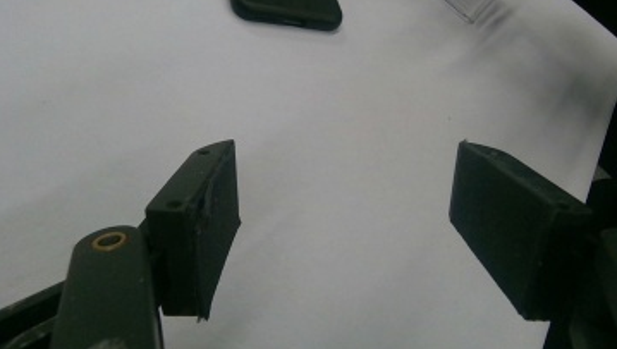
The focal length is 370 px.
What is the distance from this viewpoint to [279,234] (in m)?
0.170

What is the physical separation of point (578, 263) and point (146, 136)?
0.162 meters

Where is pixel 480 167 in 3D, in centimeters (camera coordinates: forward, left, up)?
(9.6, -4.5, 0.2)

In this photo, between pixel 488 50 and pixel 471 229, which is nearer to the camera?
pixel 471 229

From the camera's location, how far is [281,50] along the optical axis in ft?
0.741

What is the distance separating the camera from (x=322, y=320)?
16.0 centimetres

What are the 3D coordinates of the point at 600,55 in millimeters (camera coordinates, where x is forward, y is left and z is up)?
(403, -321, 130)

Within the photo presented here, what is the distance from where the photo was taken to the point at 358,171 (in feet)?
0.671

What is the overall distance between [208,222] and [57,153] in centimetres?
10.8

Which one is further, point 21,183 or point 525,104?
point 525,104

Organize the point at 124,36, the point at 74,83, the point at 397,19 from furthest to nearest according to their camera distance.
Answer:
1. the point at 397,19
2. the point at 124,36
3. the point at 74,83

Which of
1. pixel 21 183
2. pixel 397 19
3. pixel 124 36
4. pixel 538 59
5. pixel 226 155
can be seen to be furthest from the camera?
pixel 538 59

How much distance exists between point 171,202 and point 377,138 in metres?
0.166

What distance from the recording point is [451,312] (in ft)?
0.607

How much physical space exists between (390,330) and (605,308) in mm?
113

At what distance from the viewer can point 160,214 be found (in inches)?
2.76

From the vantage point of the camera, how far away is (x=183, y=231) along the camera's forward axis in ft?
0.233

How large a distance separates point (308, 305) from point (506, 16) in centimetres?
35.4

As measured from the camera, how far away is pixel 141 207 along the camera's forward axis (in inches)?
6.03

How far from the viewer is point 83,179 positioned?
0.149m

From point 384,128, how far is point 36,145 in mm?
176

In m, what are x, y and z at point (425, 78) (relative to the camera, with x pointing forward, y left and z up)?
(0.268, -0.085, 0.070)

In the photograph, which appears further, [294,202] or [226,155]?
[294,202]
